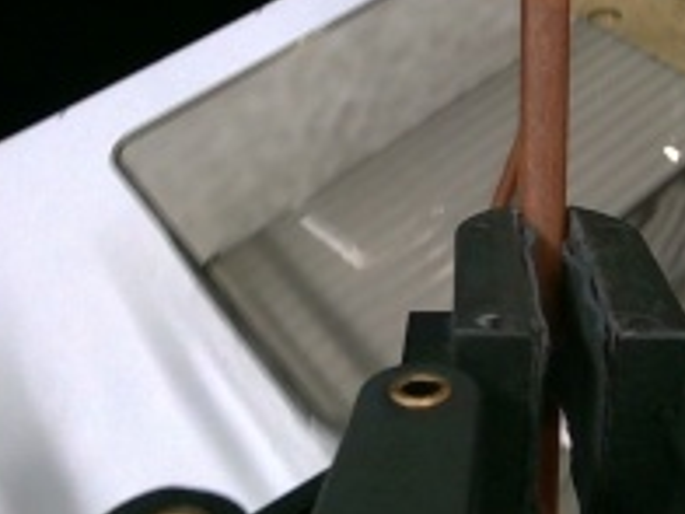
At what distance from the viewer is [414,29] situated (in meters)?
0.333

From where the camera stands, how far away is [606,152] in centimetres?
32.8

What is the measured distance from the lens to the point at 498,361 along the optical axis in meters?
0.071

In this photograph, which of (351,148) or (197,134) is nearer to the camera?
(197,134)

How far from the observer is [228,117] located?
30.8 cm

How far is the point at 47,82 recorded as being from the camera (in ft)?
2.126

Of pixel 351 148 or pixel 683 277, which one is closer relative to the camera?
pixel 683 277

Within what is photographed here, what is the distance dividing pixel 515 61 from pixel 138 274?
21.0 cm

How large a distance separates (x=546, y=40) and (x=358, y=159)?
0.914 ft

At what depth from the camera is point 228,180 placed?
12.83 inches

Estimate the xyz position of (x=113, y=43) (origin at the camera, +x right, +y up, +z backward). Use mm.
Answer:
(-189, 180, -665)

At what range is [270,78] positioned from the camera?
1.011ft

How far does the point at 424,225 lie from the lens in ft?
1.078

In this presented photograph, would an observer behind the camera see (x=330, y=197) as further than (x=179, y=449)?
Yes

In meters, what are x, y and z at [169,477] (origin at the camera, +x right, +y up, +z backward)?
(-0.060, -0.078, -0.289)

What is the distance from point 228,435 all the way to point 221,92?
0.129m

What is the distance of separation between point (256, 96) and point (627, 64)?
0.607 feet
